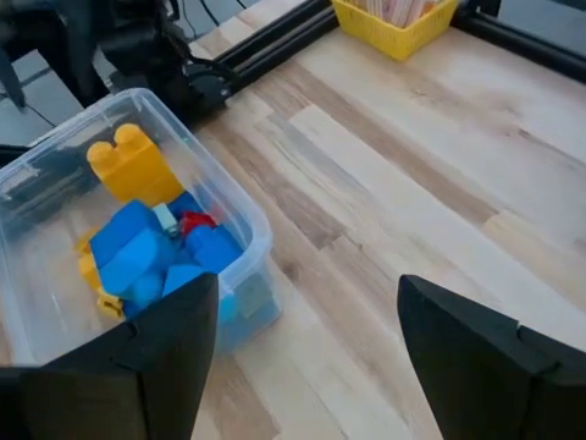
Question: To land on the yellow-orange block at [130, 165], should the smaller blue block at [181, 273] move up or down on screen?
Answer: up

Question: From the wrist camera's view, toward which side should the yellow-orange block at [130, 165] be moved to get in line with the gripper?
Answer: right

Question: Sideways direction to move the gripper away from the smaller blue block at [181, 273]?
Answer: right

